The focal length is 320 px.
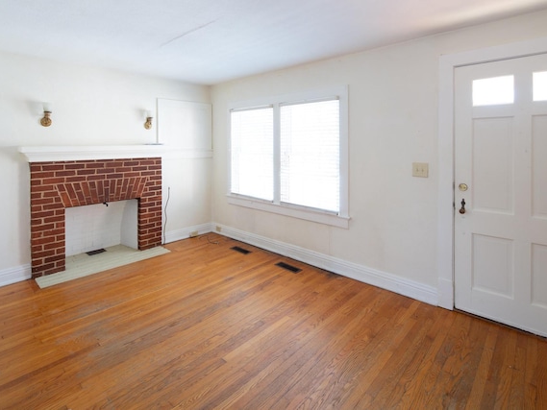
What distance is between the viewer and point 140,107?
14.3ft

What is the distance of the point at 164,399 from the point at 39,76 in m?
3.55

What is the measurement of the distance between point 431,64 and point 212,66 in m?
2.37

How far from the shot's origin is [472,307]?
2744mm

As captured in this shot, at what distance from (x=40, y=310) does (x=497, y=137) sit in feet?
13.3

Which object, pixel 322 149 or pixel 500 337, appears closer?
pixel 500 337

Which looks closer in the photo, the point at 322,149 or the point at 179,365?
the point at 179,365

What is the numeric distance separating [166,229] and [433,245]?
3.55 m

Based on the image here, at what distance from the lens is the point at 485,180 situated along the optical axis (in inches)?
103

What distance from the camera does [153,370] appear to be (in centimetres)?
210

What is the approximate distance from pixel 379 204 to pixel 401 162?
0.46 metres

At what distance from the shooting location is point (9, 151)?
334cm

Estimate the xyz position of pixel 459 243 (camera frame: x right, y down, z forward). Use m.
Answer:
(1.59, 0.33, 2.77)

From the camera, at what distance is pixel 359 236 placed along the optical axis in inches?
136

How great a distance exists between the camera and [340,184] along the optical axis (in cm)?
351

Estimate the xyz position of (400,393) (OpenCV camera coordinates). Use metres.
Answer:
(0.74, 1.10, 1.89)

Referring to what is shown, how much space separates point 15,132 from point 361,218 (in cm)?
372

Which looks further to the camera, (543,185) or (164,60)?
(164,60)

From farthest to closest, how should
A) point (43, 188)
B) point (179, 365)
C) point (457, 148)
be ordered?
point (43, 188), point (457, 148), point (179, 365)

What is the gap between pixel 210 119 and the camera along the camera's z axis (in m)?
5.17

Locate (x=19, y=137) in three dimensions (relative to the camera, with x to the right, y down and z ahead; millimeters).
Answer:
(-2659, -705, 3397)

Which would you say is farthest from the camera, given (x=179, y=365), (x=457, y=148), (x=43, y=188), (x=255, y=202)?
(x=255, y=202)

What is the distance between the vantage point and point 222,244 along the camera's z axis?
475 centimetres
